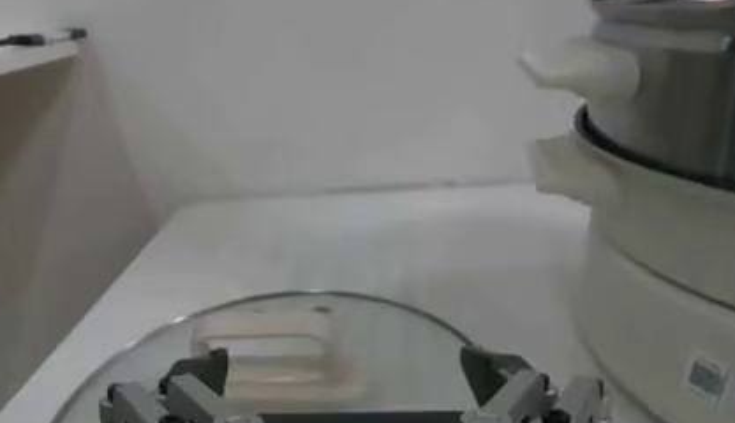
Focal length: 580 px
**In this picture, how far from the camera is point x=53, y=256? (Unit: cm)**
about 73.8 cm

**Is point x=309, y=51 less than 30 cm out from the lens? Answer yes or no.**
no

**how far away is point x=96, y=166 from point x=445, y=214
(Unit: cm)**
about 43.3 cm

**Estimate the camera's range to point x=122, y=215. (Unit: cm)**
about 72.0 cm

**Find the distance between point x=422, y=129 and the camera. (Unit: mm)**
about 677 mm

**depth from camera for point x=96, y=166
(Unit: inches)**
about 27.5 in

